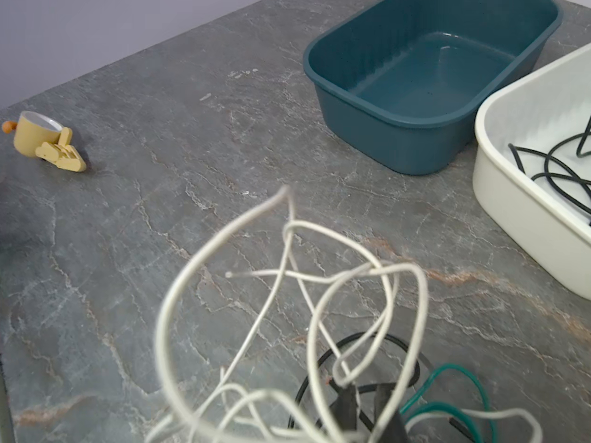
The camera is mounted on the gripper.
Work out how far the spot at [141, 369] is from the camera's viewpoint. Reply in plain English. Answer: It's roughly 9.1 inches from the lens.
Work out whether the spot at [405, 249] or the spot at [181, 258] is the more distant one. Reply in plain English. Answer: The more distant is the spot at [181, 258].
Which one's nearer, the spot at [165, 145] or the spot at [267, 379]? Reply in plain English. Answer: The nearer one is the spot at [267, 379].
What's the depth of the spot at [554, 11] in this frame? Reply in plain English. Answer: I'd estimate 10.3 inches.
